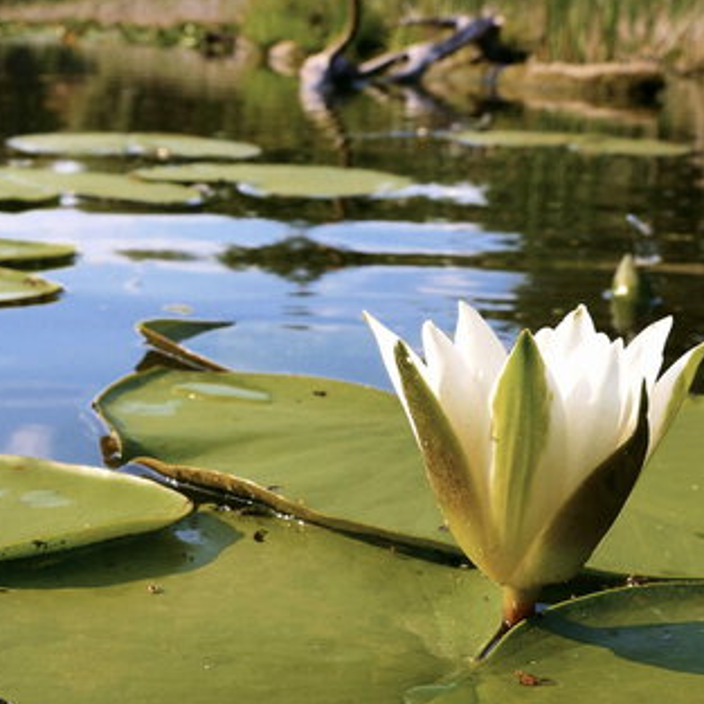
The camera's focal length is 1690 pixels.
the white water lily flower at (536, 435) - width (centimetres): 6.8
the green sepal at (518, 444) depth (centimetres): 35.8
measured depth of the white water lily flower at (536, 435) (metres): 0.356
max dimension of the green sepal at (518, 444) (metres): 0.053
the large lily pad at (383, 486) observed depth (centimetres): 47.0
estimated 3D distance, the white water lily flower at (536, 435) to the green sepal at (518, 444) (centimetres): 0.4
